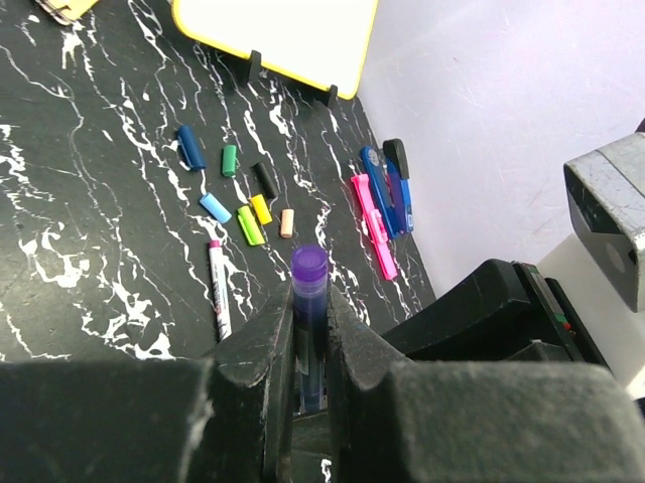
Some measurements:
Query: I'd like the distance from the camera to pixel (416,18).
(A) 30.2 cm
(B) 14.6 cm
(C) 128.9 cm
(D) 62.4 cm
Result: (D)
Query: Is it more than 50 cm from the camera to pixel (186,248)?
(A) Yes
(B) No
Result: (B)
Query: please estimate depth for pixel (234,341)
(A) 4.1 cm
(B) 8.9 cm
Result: (B)
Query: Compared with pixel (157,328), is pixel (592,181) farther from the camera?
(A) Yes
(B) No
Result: (B)
